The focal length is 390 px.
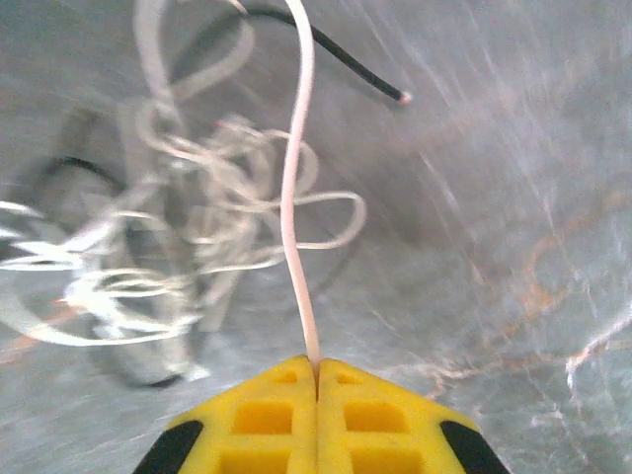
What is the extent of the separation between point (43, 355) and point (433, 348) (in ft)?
0.579

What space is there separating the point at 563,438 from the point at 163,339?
167mm

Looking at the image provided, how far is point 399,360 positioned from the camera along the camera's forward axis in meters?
0.153

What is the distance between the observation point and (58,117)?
0.165 metres

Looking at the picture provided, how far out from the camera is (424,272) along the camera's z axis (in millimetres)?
148

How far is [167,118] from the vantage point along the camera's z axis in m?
0.157

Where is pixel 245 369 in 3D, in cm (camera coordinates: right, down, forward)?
(-3.2, 5.8, 16.4)

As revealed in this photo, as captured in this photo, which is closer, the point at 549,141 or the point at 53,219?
the point at 549,141

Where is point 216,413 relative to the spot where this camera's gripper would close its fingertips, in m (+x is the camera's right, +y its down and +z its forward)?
(-0.018, -0.004, -0.027)

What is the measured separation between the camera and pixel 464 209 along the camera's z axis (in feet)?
0.471

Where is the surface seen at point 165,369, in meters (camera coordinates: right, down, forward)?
(-0.069, 0.060, 0.170)

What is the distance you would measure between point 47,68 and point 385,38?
0.142 m

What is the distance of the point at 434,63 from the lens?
140mm

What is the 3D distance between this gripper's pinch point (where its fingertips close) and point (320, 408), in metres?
0.026

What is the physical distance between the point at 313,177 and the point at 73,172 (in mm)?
106

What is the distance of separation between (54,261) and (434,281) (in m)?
0.166

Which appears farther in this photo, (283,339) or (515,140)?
(283,339)

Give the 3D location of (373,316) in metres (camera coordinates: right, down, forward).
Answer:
(0.021, 0.033, 0.153)

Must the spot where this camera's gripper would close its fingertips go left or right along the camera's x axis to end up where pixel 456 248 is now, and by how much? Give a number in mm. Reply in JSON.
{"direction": "right", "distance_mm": 51}

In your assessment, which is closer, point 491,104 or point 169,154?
point 491,104

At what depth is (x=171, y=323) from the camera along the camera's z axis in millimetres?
167

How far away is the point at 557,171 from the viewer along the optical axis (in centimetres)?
13.7

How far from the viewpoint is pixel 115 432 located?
0.583ft

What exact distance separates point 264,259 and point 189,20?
0.099m

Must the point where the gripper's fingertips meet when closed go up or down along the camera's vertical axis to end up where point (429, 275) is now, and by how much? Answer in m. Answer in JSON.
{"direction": "up", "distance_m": 0.019}
